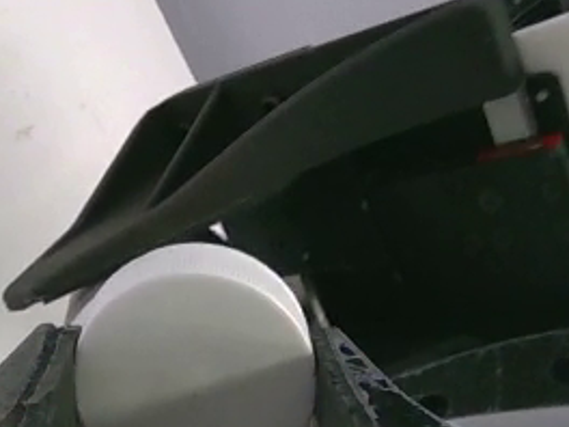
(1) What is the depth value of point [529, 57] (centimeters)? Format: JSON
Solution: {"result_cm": 20.3}
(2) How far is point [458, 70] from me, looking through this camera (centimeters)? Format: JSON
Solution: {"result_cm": 18.4}
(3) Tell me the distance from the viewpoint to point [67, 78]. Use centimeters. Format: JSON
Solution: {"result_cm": 51.0}
